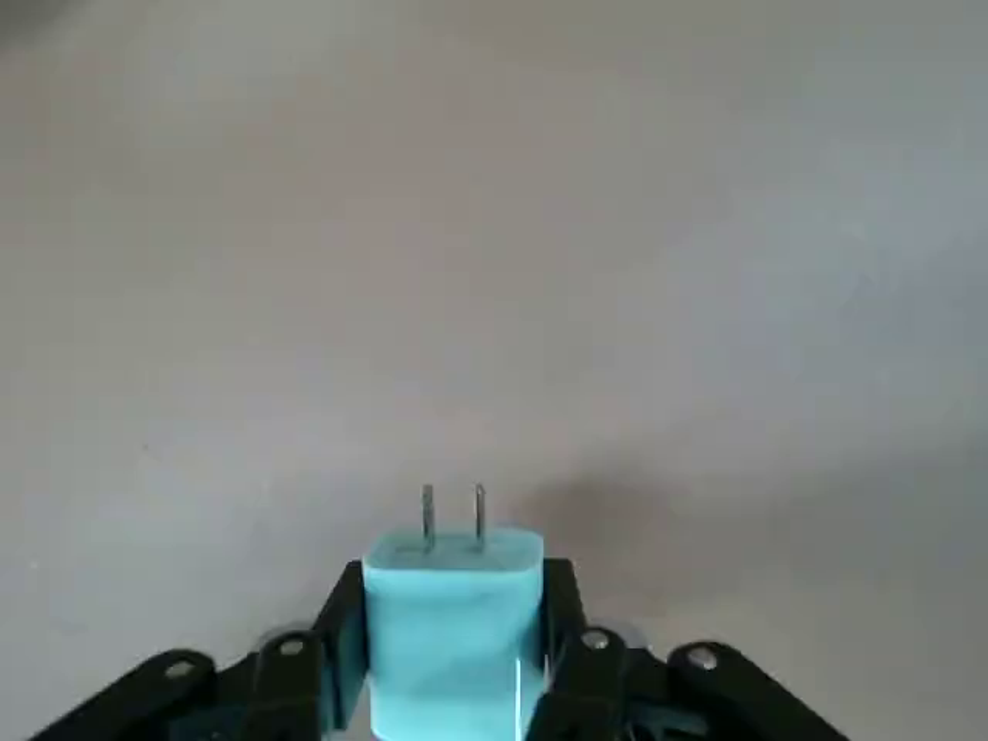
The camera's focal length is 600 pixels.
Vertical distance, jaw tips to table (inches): 2
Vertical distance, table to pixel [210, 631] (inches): 0
